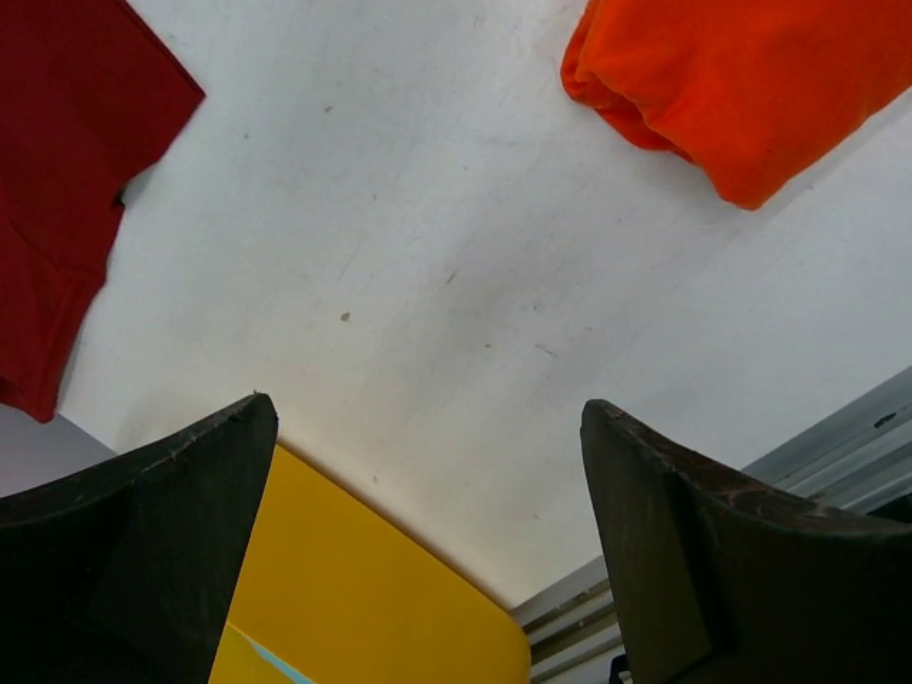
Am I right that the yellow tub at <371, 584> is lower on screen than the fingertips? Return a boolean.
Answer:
true
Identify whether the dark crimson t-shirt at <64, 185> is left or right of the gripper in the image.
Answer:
left
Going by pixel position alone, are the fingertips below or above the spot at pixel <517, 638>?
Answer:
above
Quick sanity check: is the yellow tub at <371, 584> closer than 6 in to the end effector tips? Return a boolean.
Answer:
false
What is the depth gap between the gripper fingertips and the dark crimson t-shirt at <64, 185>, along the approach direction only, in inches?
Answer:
roughly 7.1 in
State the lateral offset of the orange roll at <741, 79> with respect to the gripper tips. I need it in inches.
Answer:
right 3.5 in
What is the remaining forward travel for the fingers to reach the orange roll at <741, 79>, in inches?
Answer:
roughly 3.1 in
